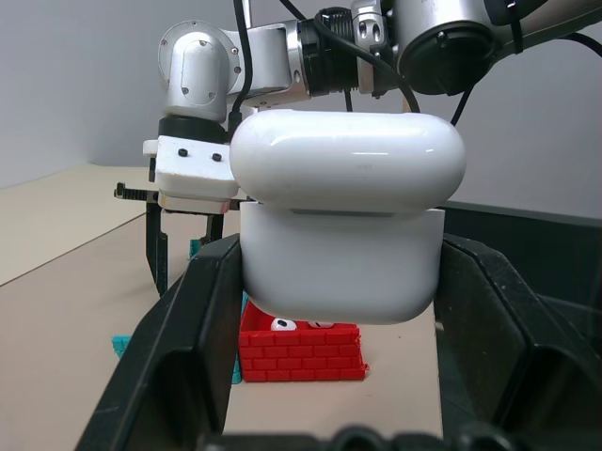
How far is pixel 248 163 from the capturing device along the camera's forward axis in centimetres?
7.5

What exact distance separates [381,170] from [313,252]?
0.085 ft

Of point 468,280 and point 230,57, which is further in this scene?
point 230,57

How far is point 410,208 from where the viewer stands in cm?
7.8

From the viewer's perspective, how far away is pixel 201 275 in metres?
0.075

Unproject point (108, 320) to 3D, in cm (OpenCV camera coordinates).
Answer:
(-15.2, 7.4, 28.9)

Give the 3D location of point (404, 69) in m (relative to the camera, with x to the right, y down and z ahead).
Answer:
(0.076, -0.115, 0.269)

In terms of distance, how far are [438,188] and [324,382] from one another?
0.585 ft

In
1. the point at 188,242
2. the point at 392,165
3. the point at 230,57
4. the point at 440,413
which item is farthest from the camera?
the point at 188,242

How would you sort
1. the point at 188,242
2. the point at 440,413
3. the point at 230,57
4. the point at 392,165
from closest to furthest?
the point at 392,165
the point at 440,413
the point at 230,57
the point at 188,242

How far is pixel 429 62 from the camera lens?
0.847ft

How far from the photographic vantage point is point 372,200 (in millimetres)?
76

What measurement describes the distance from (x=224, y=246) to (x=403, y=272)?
0.043 metres

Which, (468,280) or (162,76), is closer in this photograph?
(468,280)

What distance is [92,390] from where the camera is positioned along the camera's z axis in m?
0.219

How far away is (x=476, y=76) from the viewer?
0.267 metres

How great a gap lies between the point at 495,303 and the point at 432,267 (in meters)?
0.022

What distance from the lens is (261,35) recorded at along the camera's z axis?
27.8 cm

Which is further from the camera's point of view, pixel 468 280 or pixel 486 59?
pixel 486 59

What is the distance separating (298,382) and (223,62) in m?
0.225

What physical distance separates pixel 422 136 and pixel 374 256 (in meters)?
0.029

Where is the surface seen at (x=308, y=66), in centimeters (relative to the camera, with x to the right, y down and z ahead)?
(0.6, -12.4, 28.3)

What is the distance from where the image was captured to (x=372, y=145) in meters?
0.072
